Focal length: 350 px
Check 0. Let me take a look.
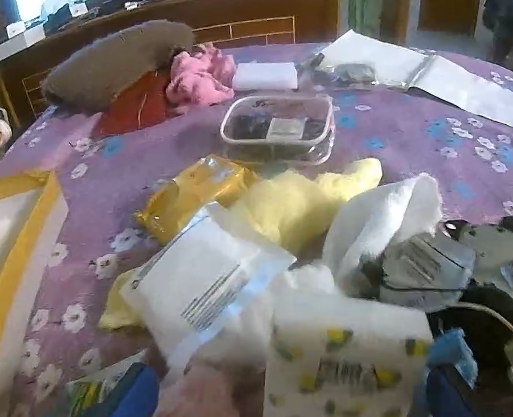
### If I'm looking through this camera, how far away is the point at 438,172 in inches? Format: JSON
{"value_in": 11.1}

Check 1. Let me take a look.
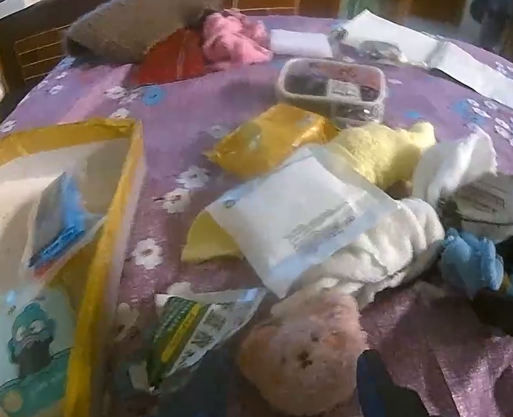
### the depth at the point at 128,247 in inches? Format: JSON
{"value_in": 8.1}

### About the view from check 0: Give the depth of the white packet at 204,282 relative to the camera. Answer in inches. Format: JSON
{"value_in": 6.6}

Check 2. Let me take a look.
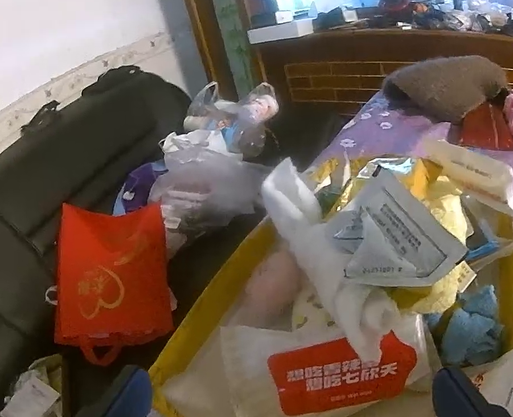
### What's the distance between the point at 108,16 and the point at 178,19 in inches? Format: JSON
{"value_in": 16.8}

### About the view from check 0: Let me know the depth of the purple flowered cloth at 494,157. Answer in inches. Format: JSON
{"value_in": 11.8}

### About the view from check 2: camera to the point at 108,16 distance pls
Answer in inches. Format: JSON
{"value_in": 49.2}

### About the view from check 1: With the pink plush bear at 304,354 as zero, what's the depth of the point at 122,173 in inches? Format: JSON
{"value_in": 2.3}

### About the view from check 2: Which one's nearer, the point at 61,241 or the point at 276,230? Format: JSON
{"value": "point at 276,230"}

